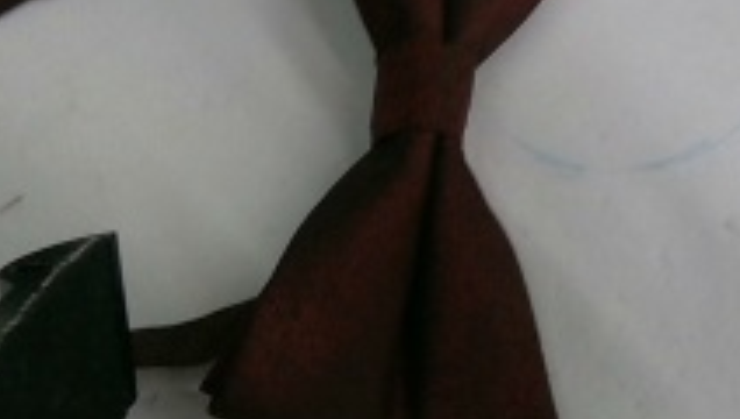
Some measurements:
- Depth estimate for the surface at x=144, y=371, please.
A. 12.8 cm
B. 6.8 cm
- A
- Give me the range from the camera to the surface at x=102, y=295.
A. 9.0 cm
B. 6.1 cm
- A
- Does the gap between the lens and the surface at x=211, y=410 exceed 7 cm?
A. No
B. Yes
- B
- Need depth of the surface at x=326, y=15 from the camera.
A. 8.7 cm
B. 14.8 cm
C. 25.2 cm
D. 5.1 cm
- B
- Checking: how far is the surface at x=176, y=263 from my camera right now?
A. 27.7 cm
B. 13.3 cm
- B
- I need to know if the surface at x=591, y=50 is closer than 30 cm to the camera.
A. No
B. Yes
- B
